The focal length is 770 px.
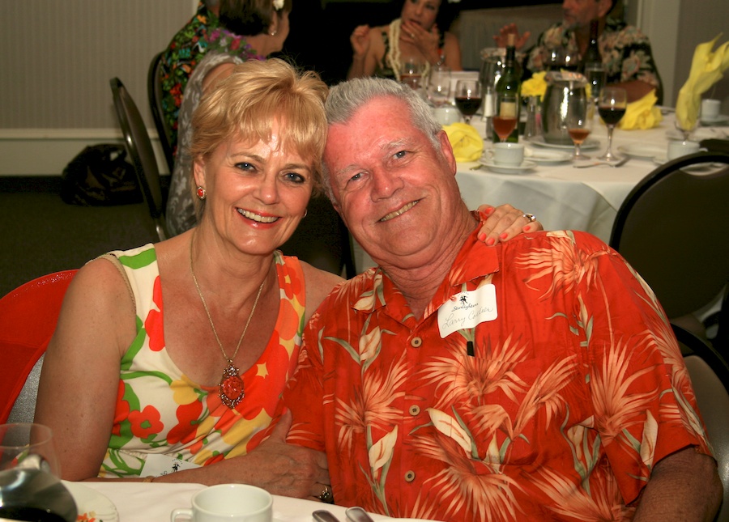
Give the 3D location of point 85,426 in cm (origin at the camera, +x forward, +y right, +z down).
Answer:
(150, -54, 32)

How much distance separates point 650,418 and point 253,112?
1003 millimetres

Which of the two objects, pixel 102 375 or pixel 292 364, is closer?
pixel 102 375

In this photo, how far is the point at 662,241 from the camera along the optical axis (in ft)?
8.65

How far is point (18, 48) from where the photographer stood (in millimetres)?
6945

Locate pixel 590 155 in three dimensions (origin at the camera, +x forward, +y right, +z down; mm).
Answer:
(3283, 964, -448)

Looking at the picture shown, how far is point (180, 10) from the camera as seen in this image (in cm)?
700

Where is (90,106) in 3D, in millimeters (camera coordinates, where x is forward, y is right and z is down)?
(7152, -2543, -1435)

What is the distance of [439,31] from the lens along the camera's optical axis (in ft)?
23.2

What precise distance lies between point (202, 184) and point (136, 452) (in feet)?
2.06

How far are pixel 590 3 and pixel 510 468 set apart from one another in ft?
15.7

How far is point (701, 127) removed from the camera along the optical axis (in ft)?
13.4

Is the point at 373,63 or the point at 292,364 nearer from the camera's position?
the point at 292,364

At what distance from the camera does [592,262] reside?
56.7 inches

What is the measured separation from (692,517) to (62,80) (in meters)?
7.03

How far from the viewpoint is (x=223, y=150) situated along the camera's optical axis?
5.63 ft

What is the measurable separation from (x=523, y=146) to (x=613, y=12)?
18.5 feet

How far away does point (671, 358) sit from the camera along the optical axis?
1.31m

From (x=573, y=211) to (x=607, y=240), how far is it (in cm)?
21

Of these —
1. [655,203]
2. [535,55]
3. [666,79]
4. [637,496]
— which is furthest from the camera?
[666,79]

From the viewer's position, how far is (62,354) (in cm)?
149

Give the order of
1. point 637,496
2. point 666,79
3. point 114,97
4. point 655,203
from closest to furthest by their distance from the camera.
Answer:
point 637,496, point 655,203, point 114,97, point 666,79

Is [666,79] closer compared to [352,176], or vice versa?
[352,176]
